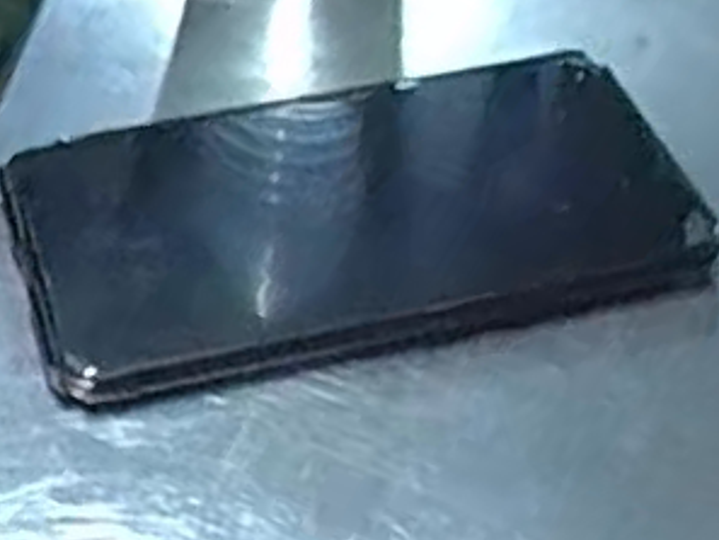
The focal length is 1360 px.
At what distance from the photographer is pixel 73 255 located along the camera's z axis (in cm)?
34.6

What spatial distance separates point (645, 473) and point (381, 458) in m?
0.06

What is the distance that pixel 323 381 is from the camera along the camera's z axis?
308 millimetres

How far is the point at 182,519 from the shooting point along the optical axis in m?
0.28

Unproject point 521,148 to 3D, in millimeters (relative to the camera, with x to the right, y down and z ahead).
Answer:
(41, -31, 356)

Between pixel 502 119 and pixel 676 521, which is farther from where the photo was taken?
pixel 502 119

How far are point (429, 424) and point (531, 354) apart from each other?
3.2 centimetres

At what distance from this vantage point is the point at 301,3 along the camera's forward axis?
0.42 m

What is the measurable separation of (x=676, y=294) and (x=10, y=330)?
6.26 inches

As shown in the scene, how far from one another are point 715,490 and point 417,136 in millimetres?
122

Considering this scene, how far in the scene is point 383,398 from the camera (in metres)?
0.31

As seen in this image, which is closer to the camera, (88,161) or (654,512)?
(654,512)

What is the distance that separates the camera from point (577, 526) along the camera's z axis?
0.954 feet

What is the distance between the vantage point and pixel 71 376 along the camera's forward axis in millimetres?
294

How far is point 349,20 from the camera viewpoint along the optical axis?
1.368 feet

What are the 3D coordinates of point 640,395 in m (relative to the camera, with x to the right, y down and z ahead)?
(0.063, 0.029, 0.314)

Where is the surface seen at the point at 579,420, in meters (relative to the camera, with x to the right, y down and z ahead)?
(0.049, 0.034, 0.308)

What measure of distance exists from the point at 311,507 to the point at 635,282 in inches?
4.04

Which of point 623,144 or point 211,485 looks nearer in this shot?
point 211,485

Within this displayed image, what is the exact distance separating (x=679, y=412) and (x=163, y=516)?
11.9 cm

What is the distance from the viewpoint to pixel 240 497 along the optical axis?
0.28 metres
